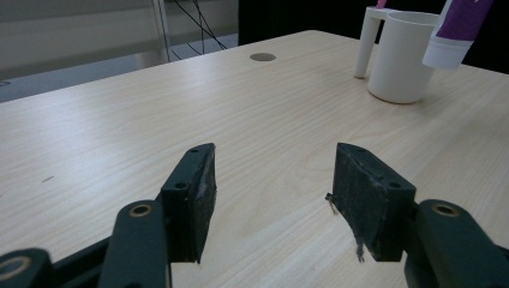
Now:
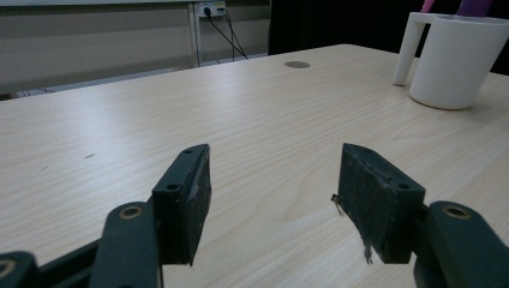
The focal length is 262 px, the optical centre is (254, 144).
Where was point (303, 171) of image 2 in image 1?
[265, 178]
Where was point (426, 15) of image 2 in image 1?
[381, 11]
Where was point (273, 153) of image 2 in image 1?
[237, 160]
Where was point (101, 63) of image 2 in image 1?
[59, 51]
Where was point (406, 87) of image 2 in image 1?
[365, 79]
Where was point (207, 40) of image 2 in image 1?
[173, 22]
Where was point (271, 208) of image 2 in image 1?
[235, 220]
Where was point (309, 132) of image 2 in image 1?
[272, 135]
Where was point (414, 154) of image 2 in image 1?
hidden
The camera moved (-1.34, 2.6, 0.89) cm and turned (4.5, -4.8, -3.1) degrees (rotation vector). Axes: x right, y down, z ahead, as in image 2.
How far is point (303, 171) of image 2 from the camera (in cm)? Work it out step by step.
Match in image 1: (265, 178)
Lens distortion: small
Without the rotation = (265, 178) rotated by (-4.5, 4.8, 3.1) degrees = (285, 201)
Parallax in y = 201 - 171 = 30 px
Pixels from centre = 201 - 144 = 57 px
Depth = (focal length * move down - pixels from centre * move ahead) / parallax = (262 * 2.6 - 57 * 0.89) / 30 = (681.2 - 50.73) / 30 = 630.47 / 30 = 21.0 cm
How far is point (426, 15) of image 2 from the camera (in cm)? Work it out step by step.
Match in image 1: (381, 11)
Lens distortion: small
Without the rotation = (381, 11) rotated by (-4.5, 4.8, 3.1) degrees = (411, 38)
Parallax in y = 38 - 15 = 23 px
Pixels from centre = 38 - 144 = -106 px
Depth = (focal length * move down - pixels from centre * move ahead) / parallax = (262 * 2.6 - (-106) * 0.89) / 23 = (681.2 - (-94.34)) / 23 = 775.54 / 23 = 33.7 cm
